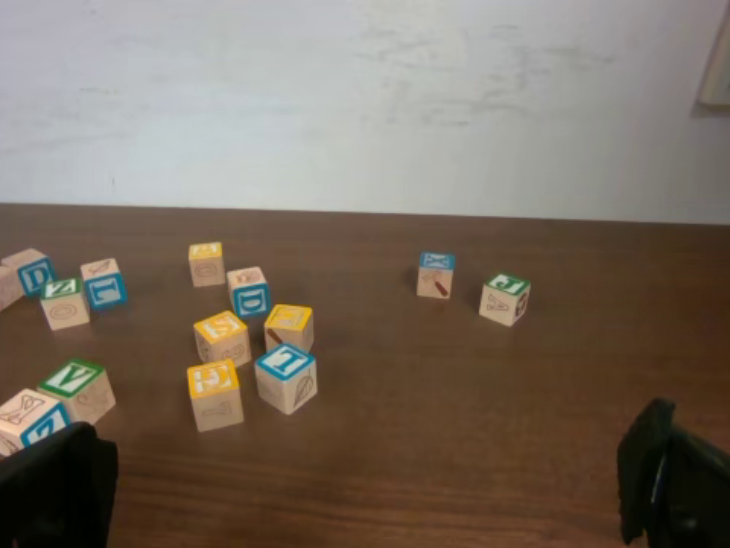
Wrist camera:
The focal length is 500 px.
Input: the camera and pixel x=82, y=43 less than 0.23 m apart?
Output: No.
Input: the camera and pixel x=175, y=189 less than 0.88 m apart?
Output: Yes.
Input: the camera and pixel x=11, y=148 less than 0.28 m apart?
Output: No.
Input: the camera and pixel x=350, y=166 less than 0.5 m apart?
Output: No.
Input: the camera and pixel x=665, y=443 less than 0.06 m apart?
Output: No.
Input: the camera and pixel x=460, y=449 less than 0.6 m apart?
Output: Yes.
